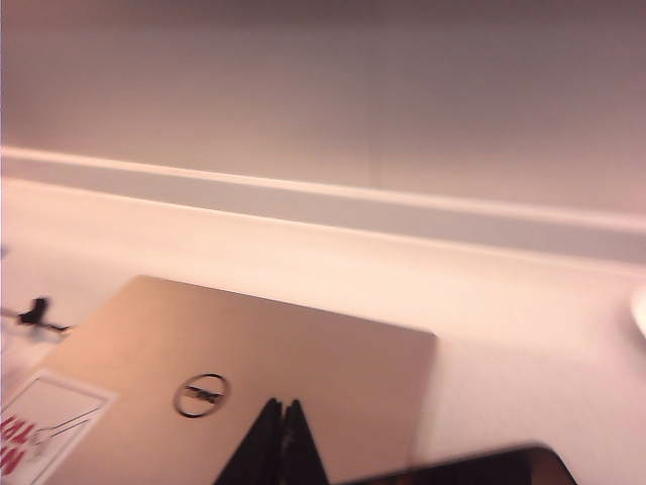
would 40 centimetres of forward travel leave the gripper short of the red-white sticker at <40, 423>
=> No
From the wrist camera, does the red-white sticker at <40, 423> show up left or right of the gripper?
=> Left
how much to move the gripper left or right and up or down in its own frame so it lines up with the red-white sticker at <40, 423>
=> 21.2 centimetres left / 21.7 centimetres down
